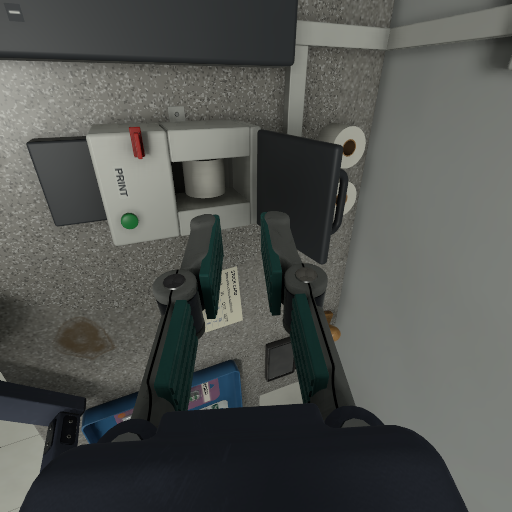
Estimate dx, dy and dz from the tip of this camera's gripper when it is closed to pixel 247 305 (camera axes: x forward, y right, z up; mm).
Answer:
(437, -10, -97)

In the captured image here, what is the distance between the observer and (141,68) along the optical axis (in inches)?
13.36

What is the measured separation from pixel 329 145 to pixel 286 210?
3.54 inches

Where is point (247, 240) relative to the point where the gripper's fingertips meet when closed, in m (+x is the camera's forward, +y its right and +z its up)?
(0.367, -0.008, 0.024)

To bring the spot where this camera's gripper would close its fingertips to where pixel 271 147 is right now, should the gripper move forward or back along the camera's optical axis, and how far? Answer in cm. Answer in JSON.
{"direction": "forward", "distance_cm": 18.0}

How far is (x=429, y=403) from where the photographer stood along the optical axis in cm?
49.5

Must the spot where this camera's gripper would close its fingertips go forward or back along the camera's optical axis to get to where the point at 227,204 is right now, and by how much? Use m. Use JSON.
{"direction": "forward", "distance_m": 0.232}

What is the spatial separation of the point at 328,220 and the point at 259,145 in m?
0.125

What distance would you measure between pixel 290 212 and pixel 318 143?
8.0 centimetres

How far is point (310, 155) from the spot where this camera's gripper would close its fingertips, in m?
0.171

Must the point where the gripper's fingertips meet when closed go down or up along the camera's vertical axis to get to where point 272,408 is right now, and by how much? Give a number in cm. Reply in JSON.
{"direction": "down", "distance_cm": 3.2}

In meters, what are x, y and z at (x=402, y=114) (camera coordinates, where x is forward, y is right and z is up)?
(0.440, 0.217, 0.209)

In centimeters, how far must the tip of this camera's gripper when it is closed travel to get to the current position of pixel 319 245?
17.2

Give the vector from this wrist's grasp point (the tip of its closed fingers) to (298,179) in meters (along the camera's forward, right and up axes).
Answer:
(0.157, 0.048, 0.074)

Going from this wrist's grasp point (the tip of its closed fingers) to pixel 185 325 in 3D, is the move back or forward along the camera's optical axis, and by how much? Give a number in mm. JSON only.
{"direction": "back", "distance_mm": 45}

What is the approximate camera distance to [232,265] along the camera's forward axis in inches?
20.30

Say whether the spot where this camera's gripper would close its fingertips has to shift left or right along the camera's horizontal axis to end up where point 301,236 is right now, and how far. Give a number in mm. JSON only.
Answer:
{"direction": "right", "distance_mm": 54}

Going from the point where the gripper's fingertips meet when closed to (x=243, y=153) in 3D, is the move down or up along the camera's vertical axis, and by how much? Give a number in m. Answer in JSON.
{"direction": "up", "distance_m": 0.117}

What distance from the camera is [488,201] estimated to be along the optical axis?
13.97 inches

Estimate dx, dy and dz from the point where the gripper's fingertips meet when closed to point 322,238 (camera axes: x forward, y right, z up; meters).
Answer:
(0.151, 0.071, 0.015)
